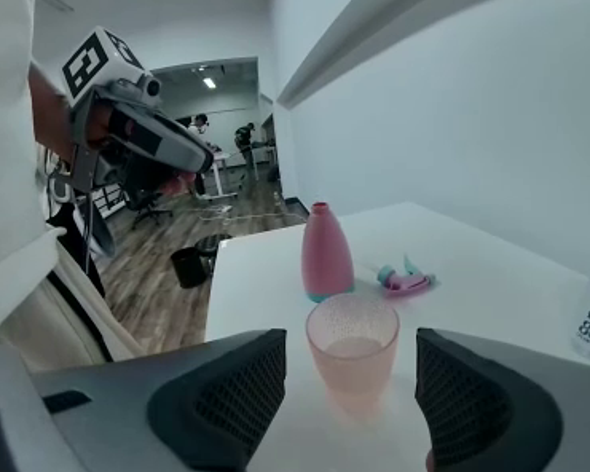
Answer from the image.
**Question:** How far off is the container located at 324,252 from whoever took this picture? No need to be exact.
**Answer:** approx. 348 millimetres

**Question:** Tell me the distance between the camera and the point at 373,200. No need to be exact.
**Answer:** approx. 1135 millimetres

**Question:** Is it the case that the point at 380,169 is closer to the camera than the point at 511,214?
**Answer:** no

